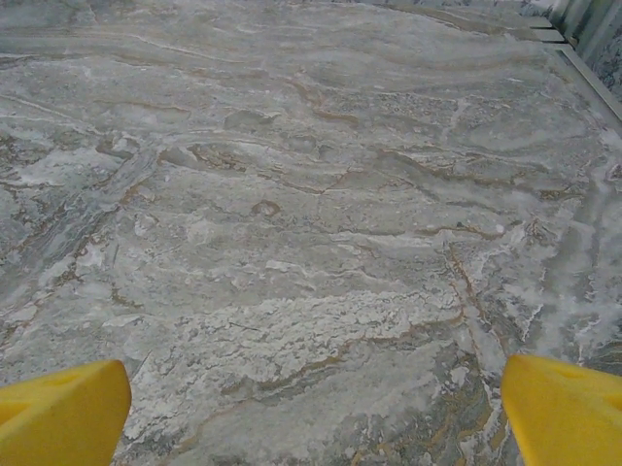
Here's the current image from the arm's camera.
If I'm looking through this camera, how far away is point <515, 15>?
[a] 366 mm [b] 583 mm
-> a
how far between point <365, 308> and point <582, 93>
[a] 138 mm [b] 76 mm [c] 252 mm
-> c
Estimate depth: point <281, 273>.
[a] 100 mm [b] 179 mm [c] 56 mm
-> b
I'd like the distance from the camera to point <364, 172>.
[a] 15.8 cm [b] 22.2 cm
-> b
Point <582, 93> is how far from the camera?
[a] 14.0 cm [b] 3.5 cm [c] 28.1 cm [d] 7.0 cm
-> c
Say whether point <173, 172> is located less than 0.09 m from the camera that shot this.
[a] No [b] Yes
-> a
